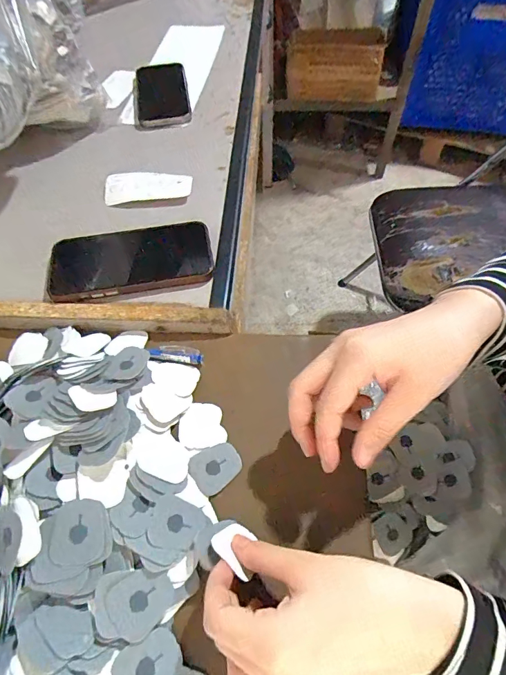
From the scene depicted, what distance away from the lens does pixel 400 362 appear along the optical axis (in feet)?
0.84

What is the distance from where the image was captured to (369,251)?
137.7 centimetres

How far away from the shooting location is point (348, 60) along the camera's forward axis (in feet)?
4.15

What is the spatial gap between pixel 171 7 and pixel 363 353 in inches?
35.18

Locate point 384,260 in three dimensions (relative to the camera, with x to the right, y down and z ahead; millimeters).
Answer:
(289, -169, 880)

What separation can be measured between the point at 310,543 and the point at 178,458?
0.12 meters

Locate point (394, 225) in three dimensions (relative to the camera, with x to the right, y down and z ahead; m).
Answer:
(0.326, -0.259, 0.924)

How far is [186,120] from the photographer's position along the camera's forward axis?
0.55m

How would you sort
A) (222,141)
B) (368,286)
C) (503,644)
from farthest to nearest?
(368,286) → (222,141) → (503,644)

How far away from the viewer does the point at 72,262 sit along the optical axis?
425mm

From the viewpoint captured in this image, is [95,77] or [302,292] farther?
[302,292]

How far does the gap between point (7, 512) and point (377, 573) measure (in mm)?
233

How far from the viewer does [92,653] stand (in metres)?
0.24

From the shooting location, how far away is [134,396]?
1.081 feet

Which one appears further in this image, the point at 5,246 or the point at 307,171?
the point at 307,171

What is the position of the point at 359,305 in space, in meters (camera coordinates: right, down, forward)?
(0.343, -0.104, 1.296)

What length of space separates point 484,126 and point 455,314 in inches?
60.03

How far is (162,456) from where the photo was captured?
0.31 m

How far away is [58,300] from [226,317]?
16.2 cm

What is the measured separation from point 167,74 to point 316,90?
2.842 ft

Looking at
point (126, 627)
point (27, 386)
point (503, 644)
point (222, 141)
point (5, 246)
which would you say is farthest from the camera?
point (222, 141)

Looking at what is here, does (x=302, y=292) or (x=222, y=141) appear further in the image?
(x=302, y=292)

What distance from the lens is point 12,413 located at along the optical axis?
312 mm
